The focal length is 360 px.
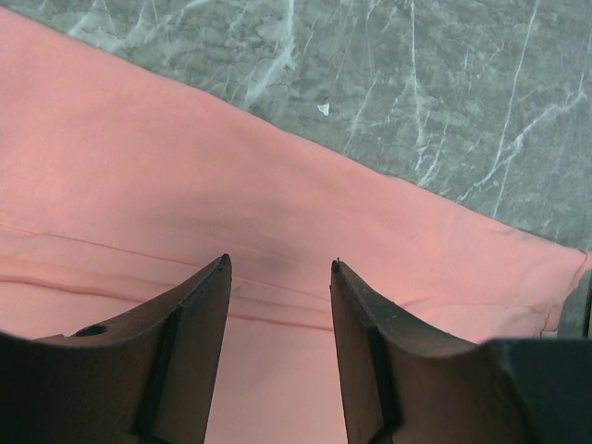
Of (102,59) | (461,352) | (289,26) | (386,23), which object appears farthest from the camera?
(386,23)

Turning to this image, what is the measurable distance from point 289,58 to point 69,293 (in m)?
0.18

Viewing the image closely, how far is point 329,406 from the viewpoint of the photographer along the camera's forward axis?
0.859 ft

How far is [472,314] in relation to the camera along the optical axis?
0.34 m

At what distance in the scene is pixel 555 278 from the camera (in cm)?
40.4

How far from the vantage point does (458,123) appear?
31.0 centimetres

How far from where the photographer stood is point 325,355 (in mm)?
257

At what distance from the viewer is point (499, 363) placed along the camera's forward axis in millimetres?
33

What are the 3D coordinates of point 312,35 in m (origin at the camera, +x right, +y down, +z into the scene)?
(0.011, -0.123, 0.234)

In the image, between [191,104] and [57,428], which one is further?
[191,104]

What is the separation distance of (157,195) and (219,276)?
0.294 ft

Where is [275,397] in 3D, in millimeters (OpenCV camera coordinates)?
(-13, 115, 239)

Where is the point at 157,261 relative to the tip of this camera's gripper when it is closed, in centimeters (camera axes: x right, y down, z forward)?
(-6.9, 0.2, 4.7)

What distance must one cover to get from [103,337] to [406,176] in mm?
257

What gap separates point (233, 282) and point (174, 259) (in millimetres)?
38

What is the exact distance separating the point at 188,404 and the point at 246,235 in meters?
0.13

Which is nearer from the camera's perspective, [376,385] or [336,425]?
[376,385]

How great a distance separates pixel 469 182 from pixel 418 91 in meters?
0.10

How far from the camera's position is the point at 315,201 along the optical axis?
24.4cm

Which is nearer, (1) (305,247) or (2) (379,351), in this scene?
(2) (379,351)

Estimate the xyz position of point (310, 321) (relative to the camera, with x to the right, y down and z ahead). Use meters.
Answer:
(0.011, 0.066, 0.248)

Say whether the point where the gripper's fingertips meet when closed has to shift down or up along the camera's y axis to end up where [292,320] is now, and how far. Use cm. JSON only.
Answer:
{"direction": "down", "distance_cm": 4.6}

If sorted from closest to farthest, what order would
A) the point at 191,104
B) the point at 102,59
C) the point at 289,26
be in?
the point at 102,59 → the point at 191,104 → the point at 289,26

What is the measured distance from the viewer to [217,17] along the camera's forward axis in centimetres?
20.3

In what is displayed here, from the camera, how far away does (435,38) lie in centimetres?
29.0

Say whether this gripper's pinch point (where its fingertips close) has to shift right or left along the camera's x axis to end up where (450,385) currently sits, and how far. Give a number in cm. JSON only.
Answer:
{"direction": "right", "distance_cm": 2.5}

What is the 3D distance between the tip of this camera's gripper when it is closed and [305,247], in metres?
0.09
